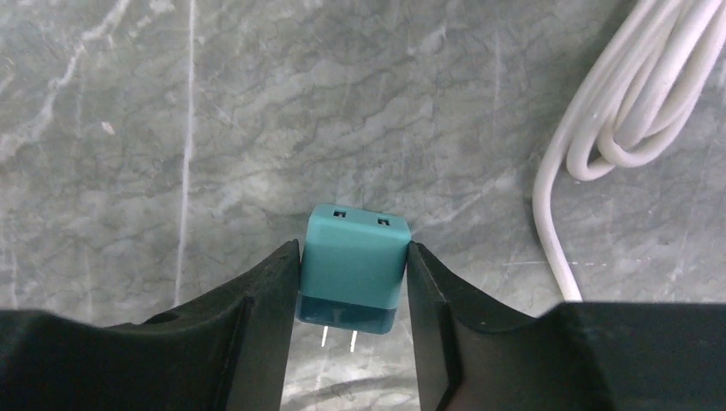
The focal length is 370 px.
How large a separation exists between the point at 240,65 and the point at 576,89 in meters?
0.138

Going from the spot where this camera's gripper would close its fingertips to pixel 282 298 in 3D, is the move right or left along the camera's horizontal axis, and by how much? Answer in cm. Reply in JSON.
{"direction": "left", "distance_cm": 1.9}

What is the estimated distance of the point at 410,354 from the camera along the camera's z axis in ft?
0.603

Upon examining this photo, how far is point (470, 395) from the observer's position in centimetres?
6.1

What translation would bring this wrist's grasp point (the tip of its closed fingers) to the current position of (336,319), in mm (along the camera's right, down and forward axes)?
(-8, 28, 1)

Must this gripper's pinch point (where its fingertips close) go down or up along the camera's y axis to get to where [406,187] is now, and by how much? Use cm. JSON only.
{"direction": "up", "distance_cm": 2.6}

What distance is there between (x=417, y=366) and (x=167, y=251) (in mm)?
128

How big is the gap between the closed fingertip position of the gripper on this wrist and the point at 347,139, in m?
0.047

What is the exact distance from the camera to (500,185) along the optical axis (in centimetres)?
16.2

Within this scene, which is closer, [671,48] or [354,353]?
[671,48]

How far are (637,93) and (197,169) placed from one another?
17.5 centimetres

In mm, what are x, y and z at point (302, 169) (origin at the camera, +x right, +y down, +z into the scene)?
(-29, -15, 160)

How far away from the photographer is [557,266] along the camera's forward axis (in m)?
0.170

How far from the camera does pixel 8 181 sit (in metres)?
0.160

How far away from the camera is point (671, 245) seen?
0.558 feet

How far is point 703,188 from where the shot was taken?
0.163 metres

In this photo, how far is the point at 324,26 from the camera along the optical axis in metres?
0.145

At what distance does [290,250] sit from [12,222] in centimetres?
13.5

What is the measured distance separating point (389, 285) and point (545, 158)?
0.276ft

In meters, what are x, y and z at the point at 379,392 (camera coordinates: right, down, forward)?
(0.005, 0.097, 0.189)

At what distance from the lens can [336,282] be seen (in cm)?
14.5

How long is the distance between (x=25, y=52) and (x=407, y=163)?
160 millimetres

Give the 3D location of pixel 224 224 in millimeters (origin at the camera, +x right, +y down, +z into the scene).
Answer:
(-65, 9, 166)

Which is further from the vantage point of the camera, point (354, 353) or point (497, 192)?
point (354, 353)

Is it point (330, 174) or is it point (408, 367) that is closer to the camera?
point (330, 174)
